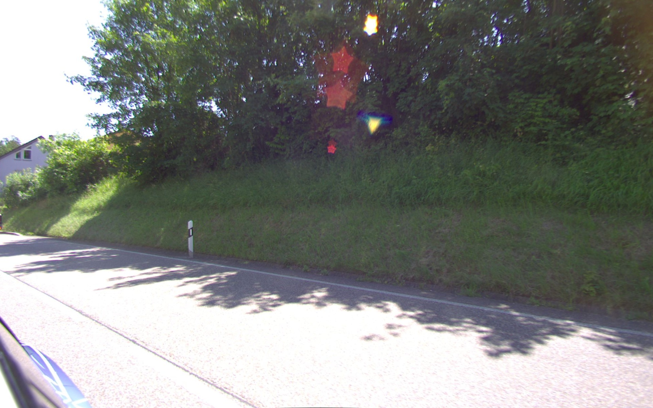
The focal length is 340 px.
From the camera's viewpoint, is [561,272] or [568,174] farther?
[568,174]

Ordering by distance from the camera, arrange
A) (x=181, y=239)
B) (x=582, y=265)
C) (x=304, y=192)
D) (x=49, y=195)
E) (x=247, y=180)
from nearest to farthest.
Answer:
1. (x=582, y=265)
2. (x=304, y=192)
3. (x=181, y=239)
4. (x=247, y=180)
5. (x=49, y=195)

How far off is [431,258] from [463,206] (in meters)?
1.56

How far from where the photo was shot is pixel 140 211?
1621 centimetres

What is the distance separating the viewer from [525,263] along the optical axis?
584 cm

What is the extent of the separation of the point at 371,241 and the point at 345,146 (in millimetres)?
5624

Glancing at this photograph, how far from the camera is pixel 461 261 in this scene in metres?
6.40

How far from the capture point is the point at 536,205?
6719 millimetres

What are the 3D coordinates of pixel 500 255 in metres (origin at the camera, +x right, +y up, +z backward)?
(3.22, -0.93, -6.10)

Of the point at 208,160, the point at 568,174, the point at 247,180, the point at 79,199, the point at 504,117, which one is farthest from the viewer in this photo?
the point at 79,199

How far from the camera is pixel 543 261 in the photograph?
18.7 feet

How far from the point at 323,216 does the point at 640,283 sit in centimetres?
658

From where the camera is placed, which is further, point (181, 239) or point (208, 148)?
point (208, 148)

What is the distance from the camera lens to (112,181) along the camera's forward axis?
74.1 ft

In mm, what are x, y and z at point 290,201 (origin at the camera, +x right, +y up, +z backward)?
(-993, 43, -10880)

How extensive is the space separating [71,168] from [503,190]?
26.6m

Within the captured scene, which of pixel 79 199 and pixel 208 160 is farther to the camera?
pixel 79 199

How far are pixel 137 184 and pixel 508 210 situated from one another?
64.7 ft

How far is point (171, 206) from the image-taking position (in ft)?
49.5

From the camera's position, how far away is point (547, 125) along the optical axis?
26.7 ft

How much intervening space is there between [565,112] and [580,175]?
2.85 m

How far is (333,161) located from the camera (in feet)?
39.6

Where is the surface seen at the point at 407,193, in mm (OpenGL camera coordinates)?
(2108, 214, -8341)
